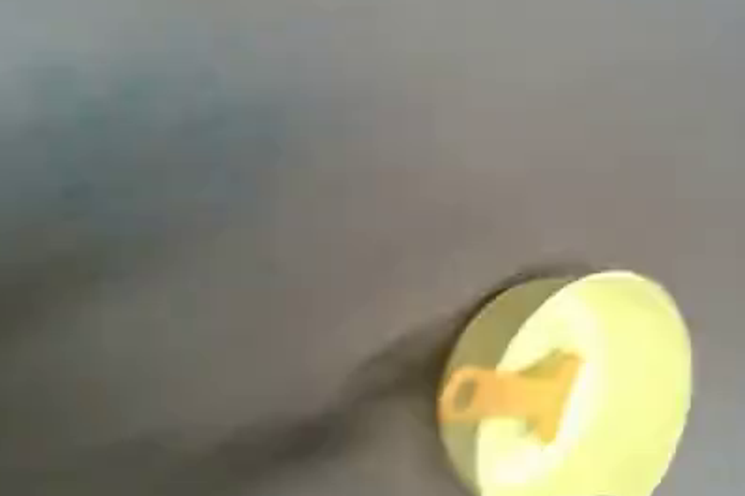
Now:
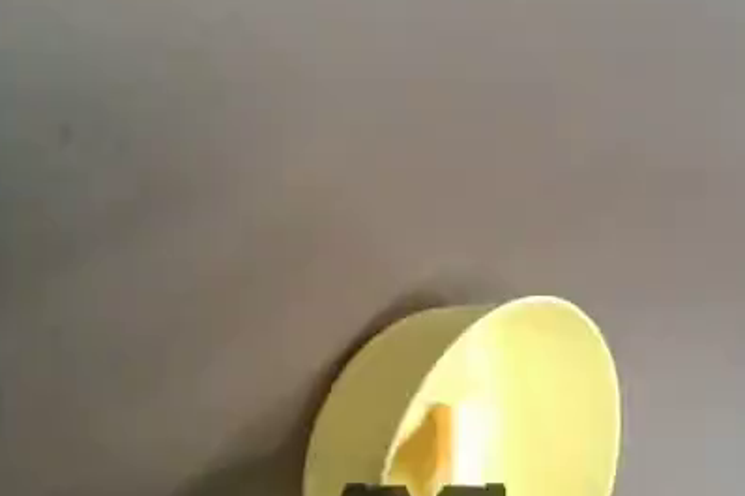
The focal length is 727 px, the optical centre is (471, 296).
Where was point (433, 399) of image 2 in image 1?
[548, 345]
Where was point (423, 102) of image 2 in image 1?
[562, 123]
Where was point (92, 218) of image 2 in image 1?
[339, 171]
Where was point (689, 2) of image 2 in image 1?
out of view
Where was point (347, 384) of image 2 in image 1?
[480, 314]
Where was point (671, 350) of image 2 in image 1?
out of view
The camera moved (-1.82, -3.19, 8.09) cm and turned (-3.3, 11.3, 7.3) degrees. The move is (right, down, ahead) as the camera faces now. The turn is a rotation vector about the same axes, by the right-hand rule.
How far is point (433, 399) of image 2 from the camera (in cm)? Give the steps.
Same point in image 1: (548, 345)
Lens distortion: small
Without the rotation = (548, 345) rotated by (3.3, -11.3, -7.3) degrees = (407, 302)
Shift in y = 302 − 399 = -97 px
Pixels from centre = 302 − 296 = 6 px
Depth = (focal length × move down − pixels from centre × move ahead) ÷ shift = (727 × (-3.19) − 6 × 8.09) ÷ (-97) = (-2319.13 − 48.54) ÷ (-97) = -2367.67 ÷ (-97) = 24.4 cm
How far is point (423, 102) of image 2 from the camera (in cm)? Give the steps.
Same point in image 1: (562, 123)
Lens distortion: small
Without the rotation = (562, 123) rotated by (3.3, -11.3, -7.3) degrees = (393, 77)
Shift in x = 393 − 423 = -30 px
Pixels from centre = 393 − 471 = -78 px
Depth = (focal length × move right − pixels from centre × move ahead) ÷ shift = (727 × (-1.82) − (-78) × 8.09) ÷ (-30) = (-1323.14 − (-631.02)) ÷ (-30) = -692.12 ÷ (-30) = 23.1 cm
